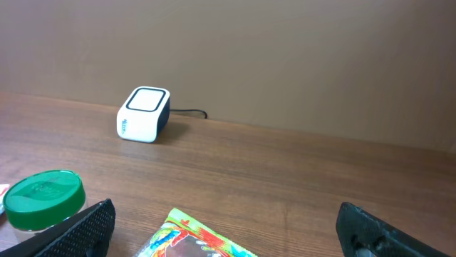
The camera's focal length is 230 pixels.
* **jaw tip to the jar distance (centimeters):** 22
